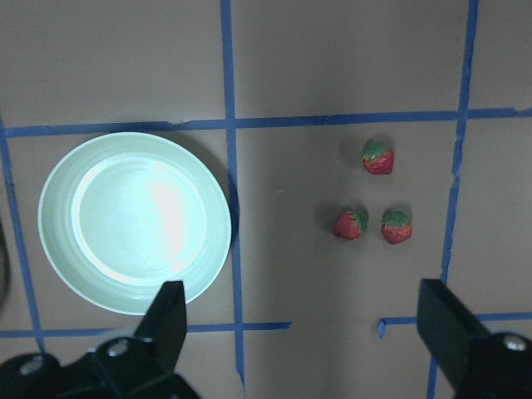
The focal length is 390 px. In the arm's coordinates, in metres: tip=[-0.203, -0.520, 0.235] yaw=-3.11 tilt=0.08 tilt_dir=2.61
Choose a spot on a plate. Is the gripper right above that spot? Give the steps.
Plate: pixel (134, 216)
Spot straight below the gripper: (272, 174)
Offset right in the image ≈ -0.147 m
Offset up in the image ≈ -0.040 m
Image right, in the arm's axes = (cos(yaw), sin(yaw)) = (cos(-3.11), sin(-3.11)) = (-1.000, -0.032)
Image up, in the arm's axes = (-sin(yaw), cos(yaw)) = (0.032, -1.000)
Move = offset right × image right + offset up × image up = -0.147 × (-1.000, -0.032) + (-0.040) × (0.032, -1.000) = (0.146, 0.045) m
New position = tip + move = (-0.203, -0.520) + (0.146, 0.045) = (-0.057, -0.475) m
Length of the move = √(0.146² + 0.045²) = 0.153 m
Lined up (within 0.02 m)? 0.153 ≥ 0.02, so no
